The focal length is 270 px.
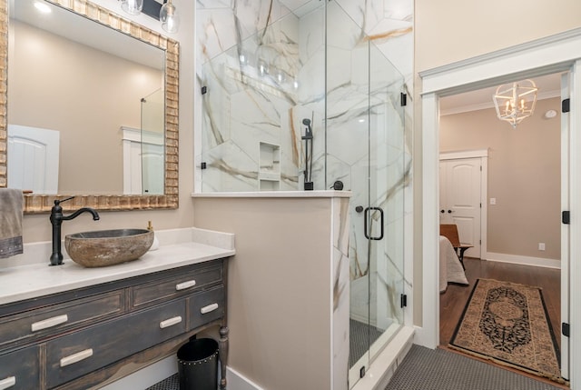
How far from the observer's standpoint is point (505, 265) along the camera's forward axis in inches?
193

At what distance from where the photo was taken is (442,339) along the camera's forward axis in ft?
7.88

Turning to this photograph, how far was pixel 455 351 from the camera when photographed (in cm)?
222

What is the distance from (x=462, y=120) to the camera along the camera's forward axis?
5.64 meters

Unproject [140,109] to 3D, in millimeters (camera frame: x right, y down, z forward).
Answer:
(-1012, -575, 1828)

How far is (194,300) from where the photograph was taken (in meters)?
1.55

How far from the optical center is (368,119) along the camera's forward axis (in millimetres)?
2279

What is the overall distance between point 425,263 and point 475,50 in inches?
68.8

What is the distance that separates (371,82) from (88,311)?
2.41 m

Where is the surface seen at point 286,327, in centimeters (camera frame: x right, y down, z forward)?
(-2, 72, 147)

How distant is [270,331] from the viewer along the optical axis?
1.54m

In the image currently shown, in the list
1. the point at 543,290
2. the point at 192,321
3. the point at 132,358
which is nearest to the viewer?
the point at 132,358

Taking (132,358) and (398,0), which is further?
(398,0)

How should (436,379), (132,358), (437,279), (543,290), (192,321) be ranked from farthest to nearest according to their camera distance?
(543,290) → (437,279) → (436,379) → (192,321) → (132,358)

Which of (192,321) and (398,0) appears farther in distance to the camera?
(398,0)

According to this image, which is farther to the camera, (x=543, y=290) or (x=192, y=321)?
(x=543, y=290)

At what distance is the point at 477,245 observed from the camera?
5.47 metres

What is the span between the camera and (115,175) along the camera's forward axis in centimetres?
172

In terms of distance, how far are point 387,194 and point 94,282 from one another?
2123 mm

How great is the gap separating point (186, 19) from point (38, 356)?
88.5 inches

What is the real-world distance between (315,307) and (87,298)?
102 centimetres

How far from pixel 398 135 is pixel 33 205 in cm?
259

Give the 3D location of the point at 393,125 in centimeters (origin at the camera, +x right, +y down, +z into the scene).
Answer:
(92, -61, 241)
